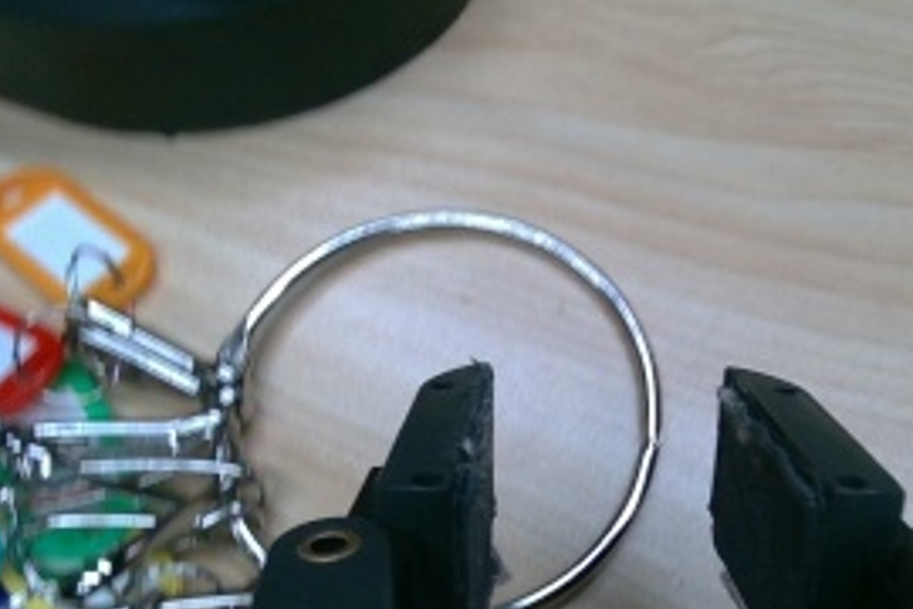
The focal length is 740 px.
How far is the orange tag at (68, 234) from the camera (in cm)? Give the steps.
True span ≈ 2.2 cm
Edge pixels: (31, 280), (95, 201)
Span in pixels = √((95 - 31)² + (280 - 201)²) = 102 px
Depth = focal length · true span / span in pixels = 740 · 2.2 / 102 = 16.0 cm
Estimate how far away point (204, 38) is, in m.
0.148
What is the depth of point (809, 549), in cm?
7.4
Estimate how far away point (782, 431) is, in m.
0.083
